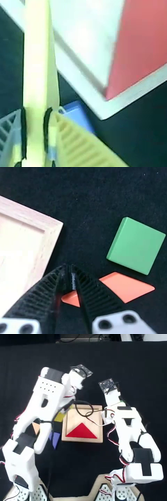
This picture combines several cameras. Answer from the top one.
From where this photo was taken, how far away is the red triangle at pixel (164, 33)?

about 19.0 cm

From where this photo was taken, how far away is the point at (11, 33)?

about 18.4 cm

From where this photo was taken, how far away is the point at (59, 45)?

about 19.1 cm

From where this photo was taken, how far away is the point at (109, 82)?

about 20.3 cm

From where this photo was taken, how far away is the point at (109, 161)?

about 9.8 cm

